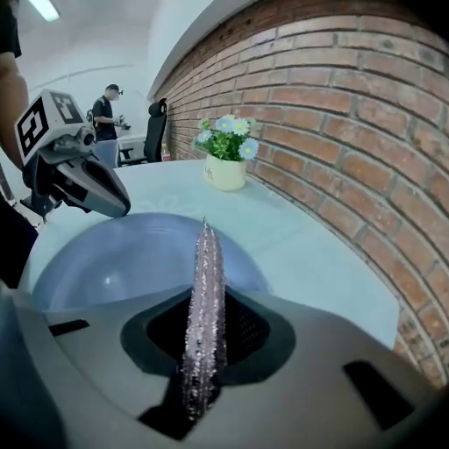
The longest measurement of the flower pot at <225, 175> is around 11.1 cm.
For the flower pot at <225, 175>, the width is 7.0 cm.
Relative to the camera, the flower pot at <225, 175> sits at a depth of 31.1 cm.
